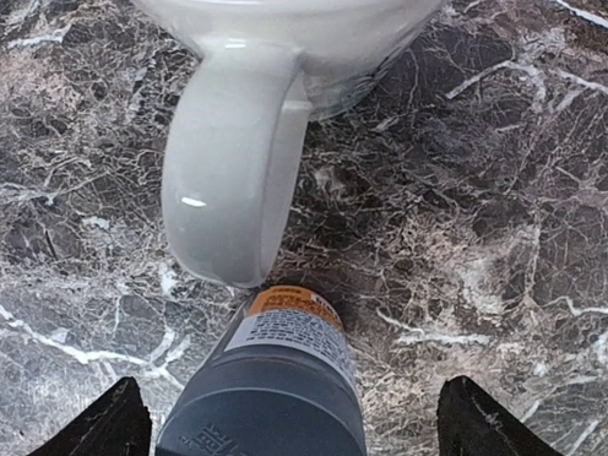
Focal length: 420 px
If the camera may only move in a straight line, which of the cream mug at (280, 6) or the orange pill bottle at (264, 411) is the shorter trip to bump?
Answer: the cream mug
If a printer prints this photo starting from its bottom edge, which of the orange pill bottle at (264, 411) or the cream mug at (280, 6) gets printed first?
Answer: the orange pill bottle
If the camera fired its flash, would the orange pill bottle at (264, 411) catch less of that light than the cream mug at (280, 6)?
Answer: yes
